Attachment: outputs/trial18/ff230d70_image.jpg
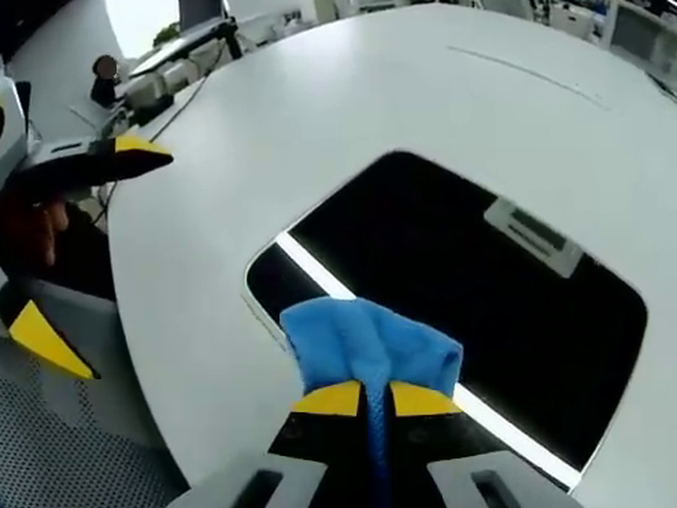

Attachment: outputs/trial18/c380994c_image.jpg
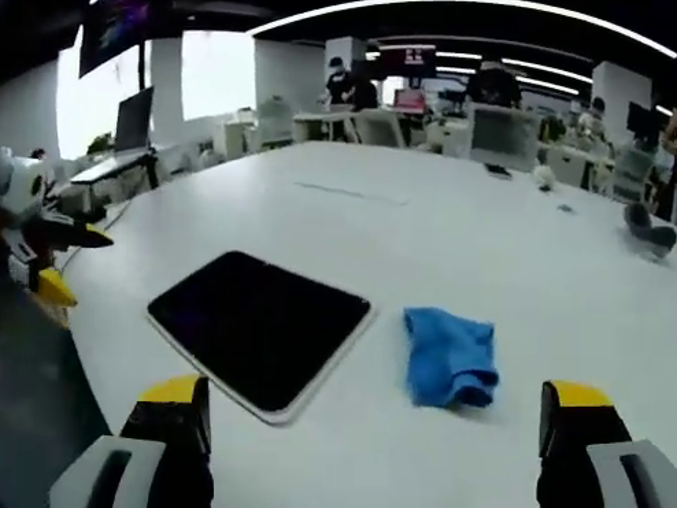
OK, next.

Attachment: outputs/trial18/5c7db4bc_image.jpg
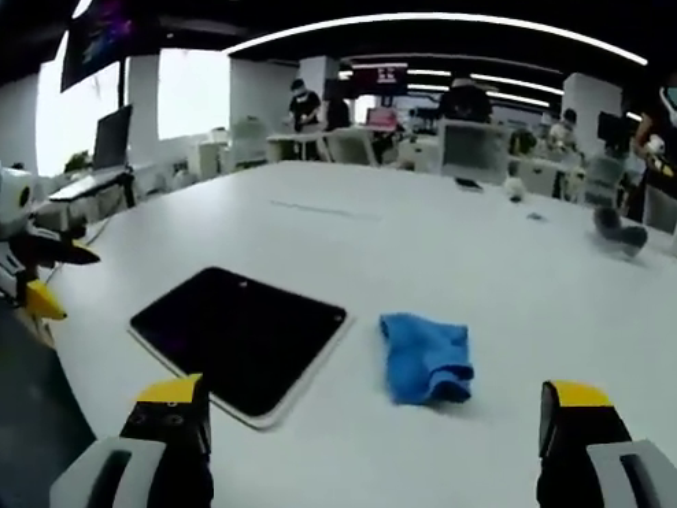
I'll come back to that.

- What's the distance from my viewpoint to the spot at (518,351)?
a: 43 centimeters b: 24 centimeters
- b
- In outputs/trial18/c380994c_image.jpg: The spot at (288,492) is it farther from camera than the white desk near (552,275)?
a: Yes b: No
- b
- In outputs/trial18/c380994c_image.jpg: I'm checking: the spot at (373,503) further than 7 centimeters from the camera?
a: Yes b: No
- a
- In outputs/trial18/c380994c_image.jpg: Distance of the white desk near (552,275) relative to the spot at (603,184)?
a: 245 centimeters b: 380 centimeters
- a
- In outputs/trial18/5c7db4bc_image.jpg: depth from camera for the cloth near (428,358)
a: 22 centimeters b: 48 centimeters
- a
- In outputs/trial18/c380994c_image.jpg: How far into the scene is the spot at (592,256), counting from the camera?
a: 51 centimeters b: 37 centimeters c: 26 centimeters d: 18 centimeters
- b
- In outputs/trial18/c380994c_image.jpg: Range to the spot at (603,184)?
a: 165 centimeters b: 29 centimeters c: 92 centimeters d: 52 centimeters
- a
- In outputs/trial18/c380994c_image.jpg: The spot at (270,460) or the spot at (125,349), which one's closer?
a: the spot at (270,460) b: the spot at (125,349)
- a
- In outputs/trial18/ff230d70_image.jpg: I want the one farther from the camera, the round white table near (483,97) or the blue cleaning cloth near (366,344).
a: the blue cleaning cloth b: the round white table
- b
